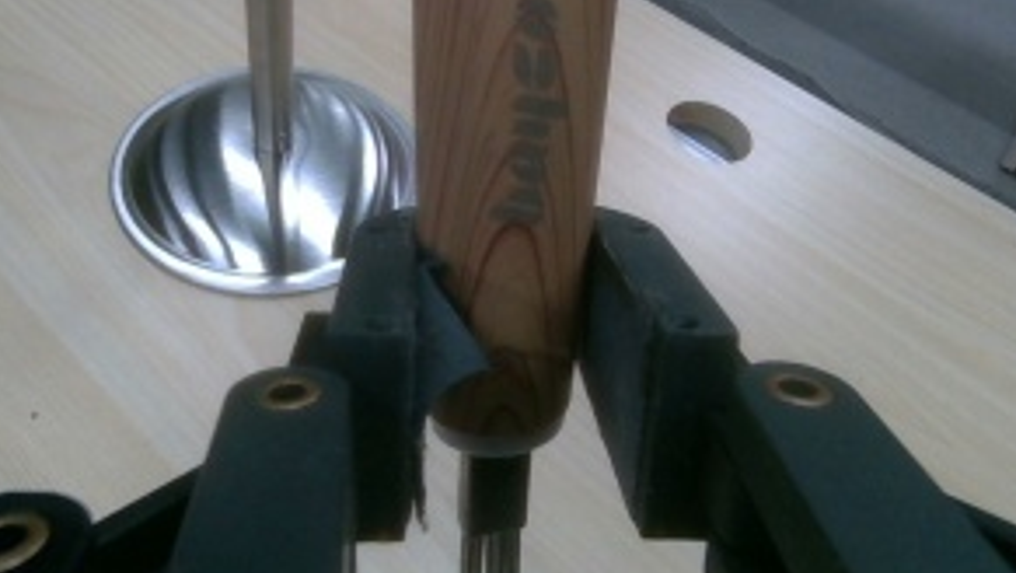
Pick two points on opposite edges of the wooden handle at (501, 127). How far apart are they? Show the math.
Physical size ≈ 2.2 cm
Endpoints: (417, 127), (598, 127)
Size in the image = 598 - 417 = 181 px
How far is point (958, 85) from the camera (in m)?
1.669
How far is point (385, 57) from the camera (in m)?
0.431
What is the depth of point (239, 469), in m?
0.060
